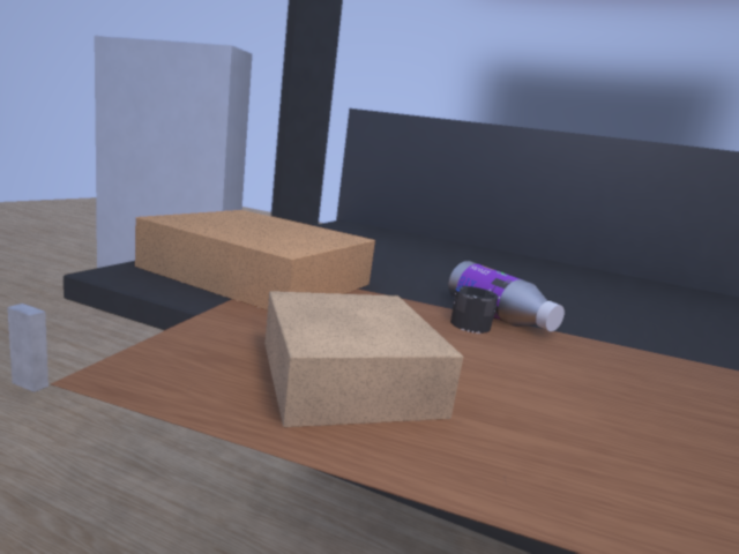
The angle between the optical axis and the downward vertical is 75°.
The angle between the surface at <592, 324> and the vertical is 90°.
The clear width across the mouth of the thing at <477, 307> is 4.0 centimeters.
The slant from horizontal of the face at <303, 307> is 0°.
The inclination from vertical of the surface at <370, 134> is 0°.
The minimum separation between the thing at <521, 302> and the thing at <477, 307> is 1.0 centimeters.
